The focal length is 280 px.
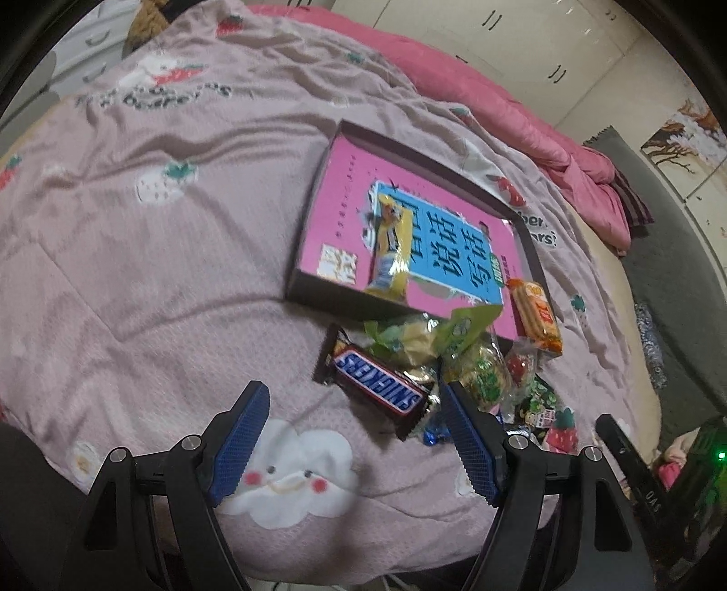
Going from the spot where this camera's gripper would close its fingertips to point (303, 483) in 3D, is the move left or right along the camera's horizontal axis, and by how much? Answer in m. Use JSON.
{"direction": "left", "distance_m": 0.033}

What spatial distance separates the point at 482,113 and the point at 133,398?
34.24 inches

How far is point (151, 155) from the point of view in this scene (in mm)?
183

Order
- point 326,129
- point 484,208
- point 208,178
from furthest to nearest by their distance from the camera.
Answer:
1. point 484,208
2. point 326,129
3. point 208,178

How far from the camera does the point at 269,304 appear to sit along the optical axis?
0.18 m

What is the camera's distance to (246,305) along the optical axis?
0.17 metres

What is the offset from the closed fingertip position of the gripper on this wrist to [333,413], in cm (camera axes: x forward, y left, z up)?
(3.8, 1.5, -3.0)

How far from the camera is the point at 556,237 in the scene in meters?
0.42

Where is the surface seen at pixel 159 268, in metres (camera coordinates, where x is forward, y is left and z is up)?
(0.149, 0.129, 0.028)

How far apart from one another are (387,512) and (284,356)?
0.424 ft

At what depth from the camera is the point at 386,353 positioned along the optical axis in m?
0.19

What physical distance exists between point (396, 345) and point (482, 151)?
18.48 inches

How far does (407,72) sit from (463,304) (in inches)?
23.48

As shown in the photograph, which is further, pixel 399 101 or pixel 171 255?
pixel 399 101

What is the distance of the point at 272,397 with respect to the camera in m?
0.15

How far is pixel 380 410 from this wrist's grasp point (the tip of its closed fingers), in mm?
45

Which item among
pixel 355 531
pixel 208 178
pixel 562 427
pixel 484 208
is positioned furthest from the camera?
pixel 484 208

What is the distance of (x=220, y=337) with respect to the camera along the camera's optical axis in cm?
15.3

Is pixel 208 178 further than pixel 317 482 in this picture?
Yes

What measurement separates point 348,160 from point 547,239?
14.25 inches

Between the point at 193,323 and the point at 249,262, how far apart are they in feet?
0.18

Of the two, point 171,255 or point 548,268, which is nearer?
point 171,255

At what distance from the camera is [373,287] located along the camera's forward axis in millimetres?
202

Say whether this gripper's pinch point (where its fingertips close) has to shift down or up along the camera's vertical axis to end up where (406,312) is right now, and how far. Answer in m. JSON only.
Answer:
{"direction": "up", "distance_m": 0.034}

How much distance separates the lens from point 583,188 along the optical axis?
0.81 meters

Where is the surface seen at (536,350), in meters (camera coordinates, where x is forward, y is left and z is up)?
(0.221, -0.166, -0.036)

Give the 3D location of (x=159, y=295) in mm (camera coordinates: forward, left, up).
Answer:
(143, 123, 10)
